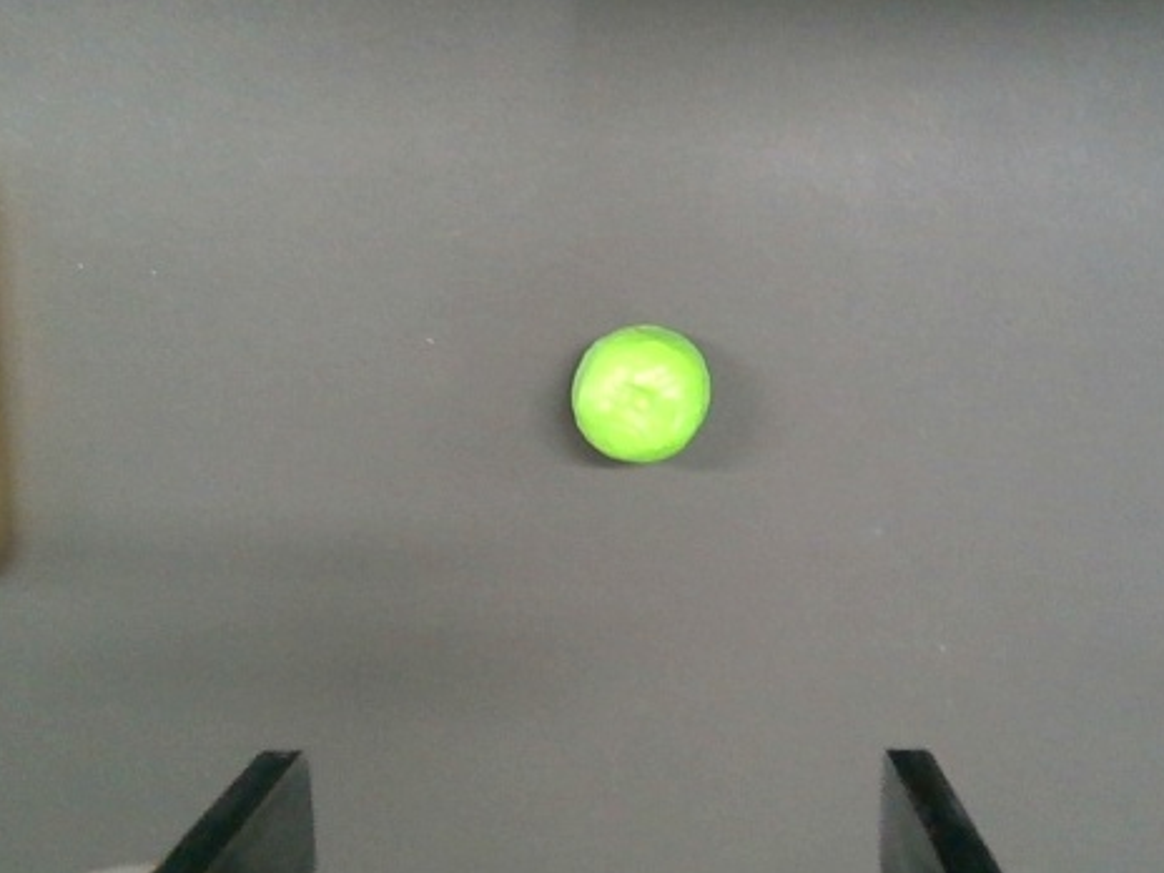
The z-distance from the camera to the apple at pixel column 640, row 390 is 50.5 centimetres.
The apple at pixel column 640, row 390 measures 7.5 centimetres across.
